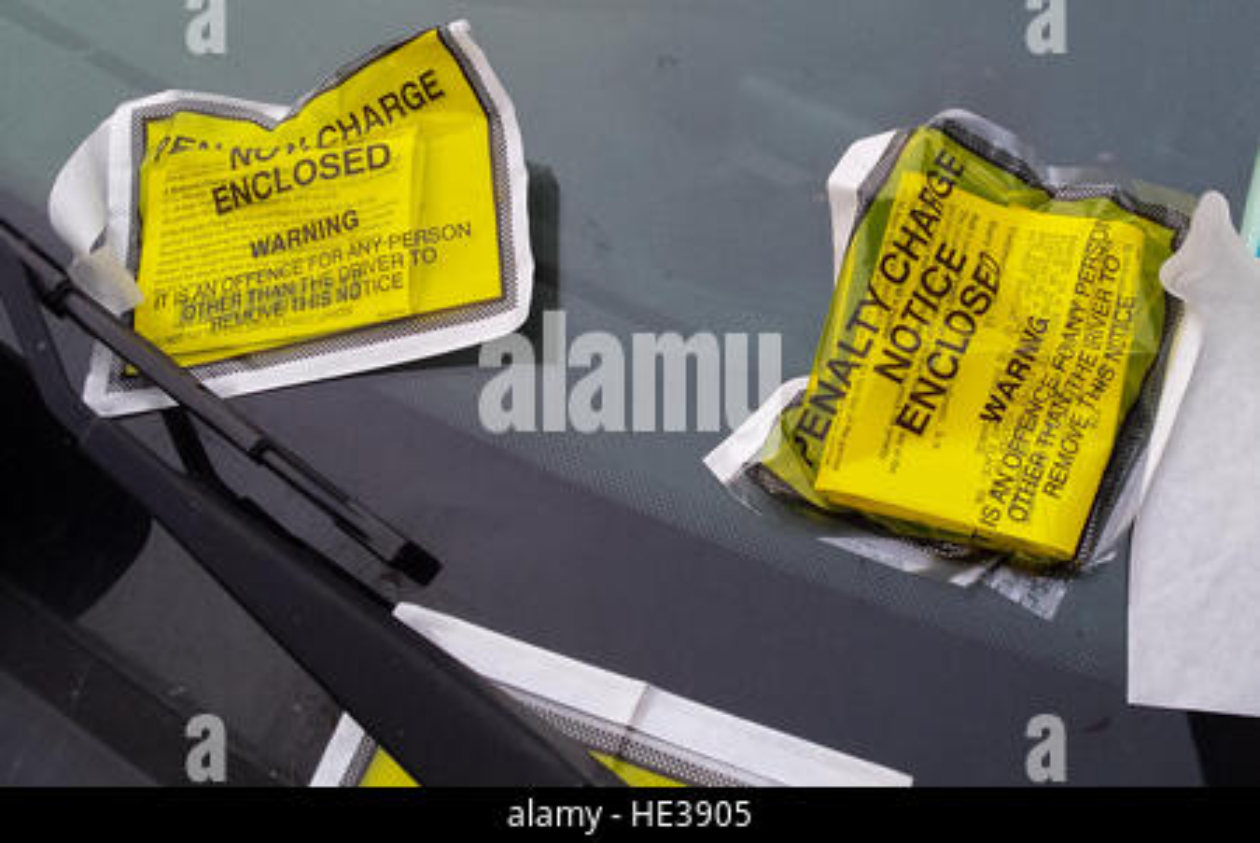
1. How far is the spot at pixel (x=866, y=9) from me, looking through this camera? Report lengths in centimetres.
64.8 cm
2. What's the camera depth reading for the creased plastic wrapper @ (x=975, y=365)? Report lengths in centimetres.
62.0 cm
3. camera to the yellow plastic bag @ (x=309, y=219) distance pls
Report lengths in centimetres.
66.5 cm
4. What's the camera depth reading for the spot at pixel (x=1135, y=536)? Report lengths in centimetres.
61.0 cm
